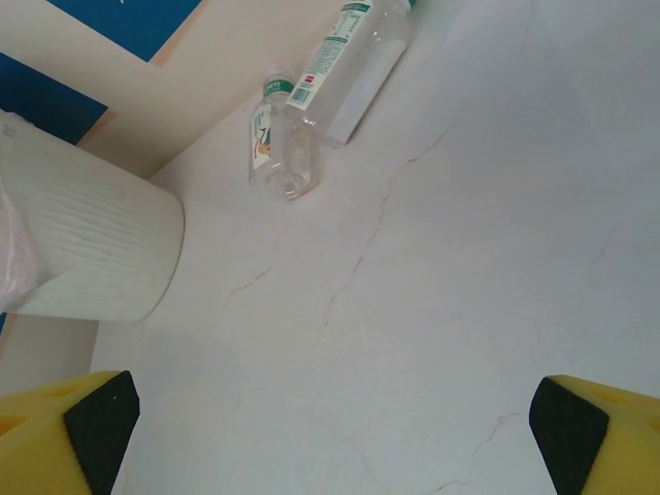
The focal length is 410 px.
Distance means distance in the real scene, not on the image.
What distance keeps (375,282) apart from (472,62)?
0.658ft

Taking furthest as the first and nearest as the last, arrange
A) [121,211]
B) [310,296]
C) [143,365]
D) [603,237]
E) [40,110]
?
[40,110]
[143,365]
[121,211]
[310,296]
[603,237]

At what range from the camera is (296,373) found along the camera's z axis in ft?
1.21

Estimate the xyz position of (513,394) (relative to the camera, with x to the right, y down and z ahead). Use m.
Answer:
(0.112, 0.089, 0.244)

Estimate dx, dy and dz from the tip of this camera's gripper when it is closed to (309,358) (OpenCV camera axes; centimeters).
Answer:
(-1.8, 6.6, 26.9)

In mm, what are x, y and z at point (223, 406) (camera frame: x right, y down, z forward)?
(-110, 168, 424)

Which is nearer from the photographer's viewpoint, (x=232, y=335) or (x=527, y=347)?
(x=527, y=347)

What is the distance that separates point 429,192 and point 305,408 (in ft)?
0.69

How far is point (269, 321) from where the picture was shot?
0.41 meters

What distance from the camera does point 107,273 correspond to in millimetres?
514

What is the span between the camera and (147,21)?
18.97 inches

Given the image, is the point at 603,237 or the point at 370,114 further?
the point at 370,114

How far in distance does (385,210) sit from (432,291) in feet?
0.29

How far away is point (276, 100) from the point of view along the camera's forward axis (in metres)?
0.43

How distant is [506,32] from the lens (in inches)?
12.67

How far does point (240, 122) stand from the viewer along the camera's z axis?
0.58 meters

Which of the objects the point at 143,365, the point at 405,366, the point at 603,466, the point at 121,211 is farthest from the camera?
the point at 143,365

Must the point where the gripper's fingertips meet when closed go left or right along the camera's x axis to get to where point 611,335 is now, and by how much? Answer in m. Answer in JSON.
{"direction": "right", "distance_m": 0.154}

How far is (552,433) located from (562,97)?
0.26 metres

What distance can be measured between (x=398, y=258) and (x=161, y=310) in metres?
0.40

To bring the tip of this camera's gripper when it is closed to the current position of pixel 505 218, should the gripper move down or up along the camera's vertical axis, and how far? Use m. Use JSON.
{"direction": "up", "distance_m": 0.054}

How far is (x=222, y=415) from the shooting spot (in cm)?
42.2

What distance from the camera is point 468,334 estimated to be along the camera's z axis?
0.896 feet

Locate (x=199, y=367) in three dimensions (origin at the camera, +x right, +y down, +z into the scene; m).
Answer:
(-0.151, 0.141, 0.474)

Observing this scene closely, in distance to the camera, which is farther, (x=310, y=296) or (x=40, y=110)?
(x=40, y=110)

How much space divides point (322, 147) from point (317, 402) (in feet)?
0.84

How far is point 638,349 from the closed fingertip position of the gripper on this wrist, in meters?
0.20
